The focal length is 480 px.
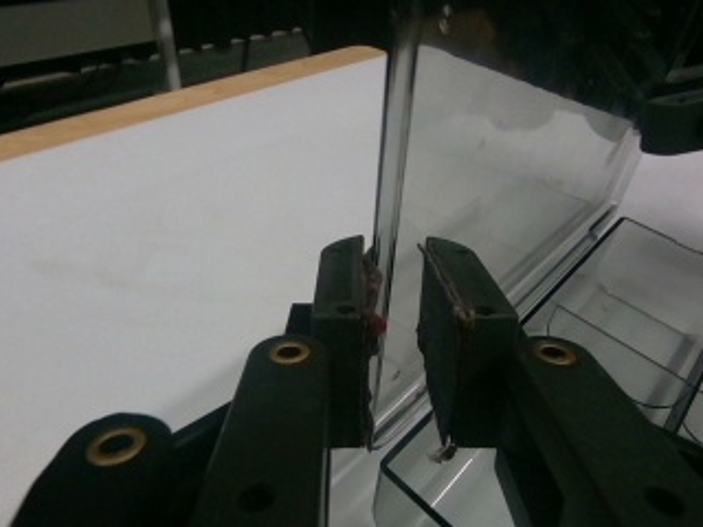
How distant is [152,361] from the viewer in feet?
0.68

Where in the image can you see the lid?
(499, 165)

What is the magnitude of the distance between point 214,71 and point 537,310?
2.17 metres

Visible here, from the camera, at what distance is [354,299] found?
78 millimetres

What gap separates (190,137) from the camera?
35.8 cm

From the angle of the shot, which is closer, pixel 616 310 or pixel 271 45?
pixel 616 310

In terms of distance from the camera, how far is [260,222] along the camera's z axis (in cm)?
28.4

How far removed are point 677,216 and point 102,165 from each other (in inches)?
15.33

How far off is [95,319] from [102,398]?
4.5 cm

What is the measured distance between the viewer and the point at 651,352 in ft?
0.74

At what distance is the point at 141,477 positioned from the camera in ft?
0.16

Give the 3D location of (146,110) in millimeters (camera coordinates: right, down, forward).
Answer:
(-172, -128, 398)

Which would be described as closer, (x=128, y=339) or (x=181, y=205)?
(x=128, y=339)

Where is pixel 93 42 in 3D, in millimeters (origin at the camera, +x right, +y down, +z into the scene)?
(-841, -719, 1538)

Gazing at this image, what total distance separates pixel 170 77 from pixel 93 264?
64.03 inches

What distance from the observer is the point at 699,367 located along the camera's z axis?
198mm

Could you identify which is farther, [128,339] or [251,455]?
[128,339]

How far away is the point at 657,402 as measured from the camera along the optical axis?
0.670ft
